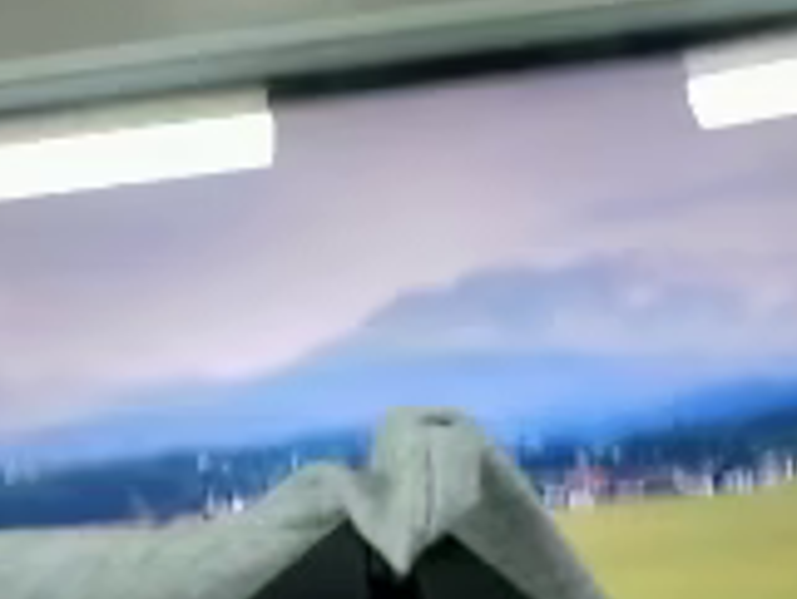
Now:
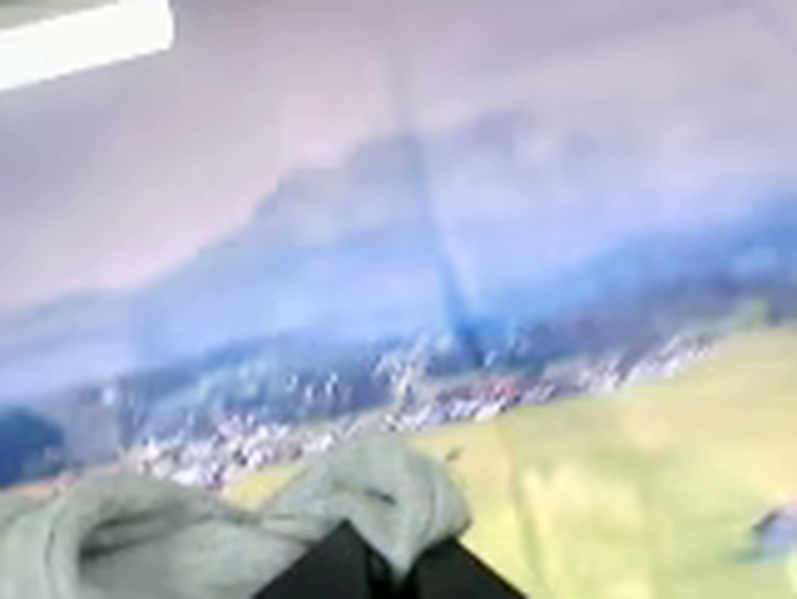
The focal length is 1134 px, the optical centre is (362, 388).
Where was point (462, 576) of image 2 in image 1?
on the gripper
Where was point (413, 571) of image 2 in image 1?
on the gripper
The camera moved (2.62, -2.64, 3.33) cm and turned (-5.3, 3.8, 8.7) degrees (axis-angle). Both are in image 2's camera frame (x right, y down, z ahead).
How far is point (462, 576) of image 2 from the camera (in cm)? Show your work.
Same point in image 1: it moves with the camera, so can't triangulate
Depth ≈ 13.8 cm
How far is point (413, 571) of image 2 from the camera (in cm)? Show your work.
Same point in image 1: it moves with the camera, so can't triangulate
Depth ≈ 14.4 cm
